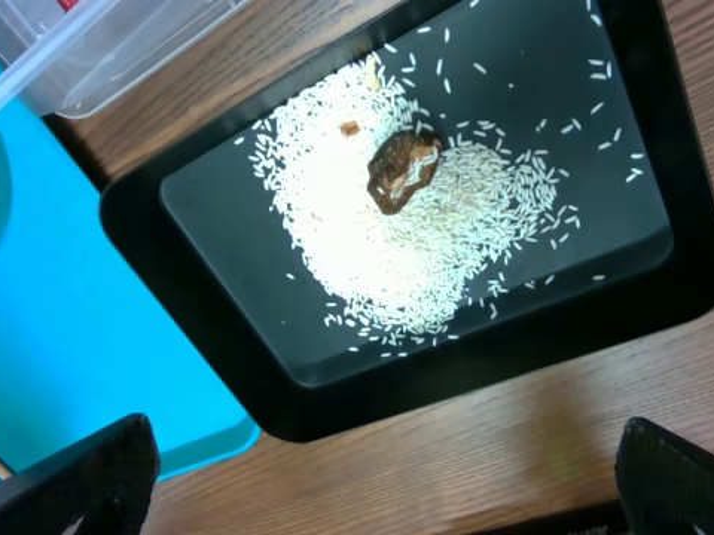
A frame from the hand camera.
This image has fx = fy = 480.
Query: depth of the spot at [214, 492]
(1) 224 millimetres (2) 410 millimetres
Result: 2
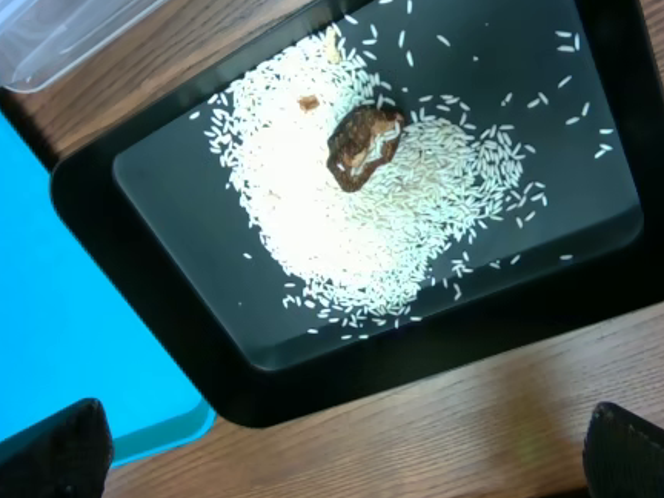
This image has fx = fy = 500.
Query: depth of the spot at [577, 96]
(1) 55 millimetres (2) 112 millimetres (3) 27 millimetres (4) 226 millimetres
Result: 4
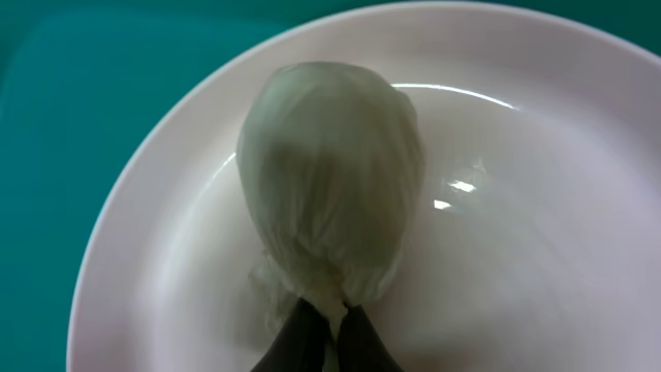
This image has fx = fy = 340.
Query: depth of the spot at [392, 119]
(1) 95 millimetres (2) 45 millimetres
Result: 1
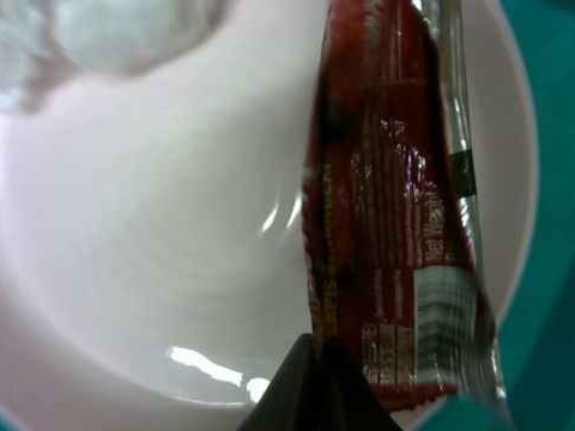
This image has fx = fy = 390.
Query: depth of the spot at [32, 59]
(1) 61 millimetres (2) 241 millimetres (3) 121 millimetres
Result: 3
